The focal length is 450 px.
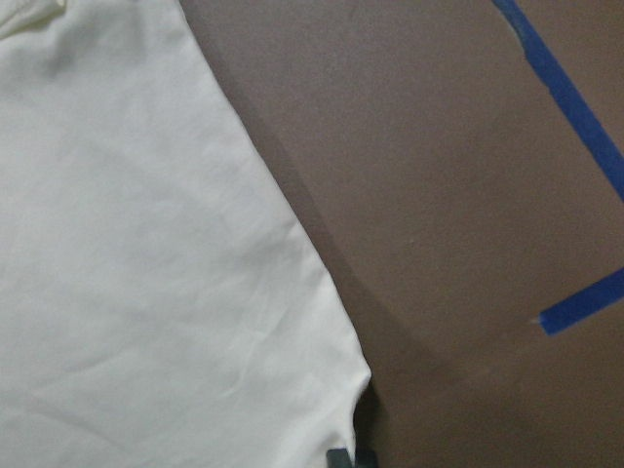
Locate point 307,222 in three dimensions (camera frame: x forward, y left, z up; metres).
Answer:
(0.203, 0.003, 0.004)

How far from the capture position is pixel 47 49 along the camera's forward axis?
23.3cm

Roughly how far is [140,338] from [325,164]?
0.380 feet

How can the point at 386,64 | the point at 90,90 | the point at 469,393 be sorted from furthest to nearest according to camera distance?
the point at 90,90
the point at 386,64
the point at 469,393

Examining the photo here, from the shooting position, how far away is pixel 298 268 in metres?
0.196

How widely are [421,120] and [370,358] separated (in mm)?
106

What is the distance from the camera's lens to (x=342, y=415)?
18.3 centimetres

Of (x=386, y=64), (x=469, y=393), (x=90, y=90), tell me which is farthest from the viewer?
(x=90, y=90)

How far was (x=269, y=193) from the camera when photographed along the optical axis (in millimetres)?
201

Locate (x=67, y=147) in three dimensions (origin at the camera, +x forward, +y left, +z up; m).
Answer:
(0.224, 0.122, 0.042)

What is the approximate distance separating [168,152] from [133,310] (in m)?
0.076

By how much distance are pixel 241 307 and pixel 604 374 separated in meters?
0.150

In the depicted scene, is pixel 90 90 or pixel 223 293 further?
pixel 90 90

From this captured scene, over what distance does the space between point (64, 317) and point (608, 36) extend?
275 millimetres

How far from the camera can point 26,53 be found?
234 millimetres

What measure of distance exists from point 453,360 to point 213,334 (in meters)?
0.104

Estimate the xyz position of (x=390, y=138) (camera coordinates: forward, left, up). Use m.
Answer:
(0.201, -0.034, 0.042)

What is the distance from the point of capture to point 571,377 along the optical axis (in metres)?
0.179

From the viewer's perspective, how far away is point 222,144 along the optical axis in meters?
0.209

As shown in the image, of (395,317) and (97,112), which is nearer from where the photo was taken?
(395,317)

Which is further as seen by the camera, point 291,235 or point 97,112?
point 97,112

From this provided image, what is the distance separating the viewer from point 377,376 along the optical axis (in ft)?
0.624

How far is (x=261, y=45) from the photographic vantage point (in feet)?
0.707
